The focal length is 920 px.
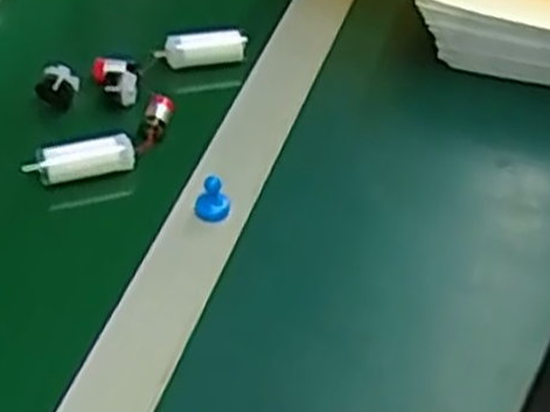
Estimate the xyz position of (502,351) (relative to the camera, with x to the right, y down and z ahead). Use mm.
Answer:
(120, 77, 478)

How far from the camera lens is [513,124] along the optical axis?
595 mm

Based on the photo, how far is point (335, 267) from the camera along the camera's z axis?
50.3cm

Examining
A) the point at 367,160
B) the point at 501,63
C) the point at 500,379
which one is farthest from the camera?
the point at 501,63

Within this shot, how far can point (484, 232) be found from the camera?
510 mm

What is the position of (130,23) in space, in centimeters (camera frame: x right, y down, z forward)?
(-16.5, -20.8, 107.5)

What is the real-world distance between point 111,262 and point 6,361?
9.4 cm

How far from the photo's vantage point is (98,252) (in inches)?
24.28

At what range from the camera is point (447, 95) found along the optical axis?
61.3 cm

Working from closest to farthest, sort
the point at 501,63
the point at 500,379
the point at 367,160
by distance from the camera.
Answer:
the point at 500,379 → the point at 367,160 → the point at 501,63

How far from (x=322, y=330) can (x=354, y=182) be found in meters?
0.090

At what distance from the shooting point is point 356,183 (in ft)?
1.730

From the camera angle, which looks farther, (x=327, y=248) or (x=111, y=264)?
(x=111, y=264)

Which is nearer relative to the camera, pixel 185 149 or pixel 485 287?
pixel 485 287

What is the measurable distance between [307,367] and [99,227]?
194mm

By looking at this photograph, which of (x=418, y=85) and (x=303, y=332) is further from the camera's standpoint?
(x=418, y=85)

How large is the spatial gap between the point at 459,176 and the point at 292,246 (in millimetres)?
114

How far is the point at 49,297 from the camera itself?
2.027 ft

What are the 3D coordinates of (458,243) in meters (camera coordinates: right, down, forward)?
(0.101, 0.021, 0.503)

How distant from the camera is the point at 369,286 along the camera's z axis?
1.639ft

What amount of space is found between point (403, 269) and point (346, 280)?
0.032m

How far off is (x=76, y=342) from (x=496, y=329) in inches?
11.26

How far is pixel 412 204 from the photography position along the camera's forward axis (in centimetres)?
52.1
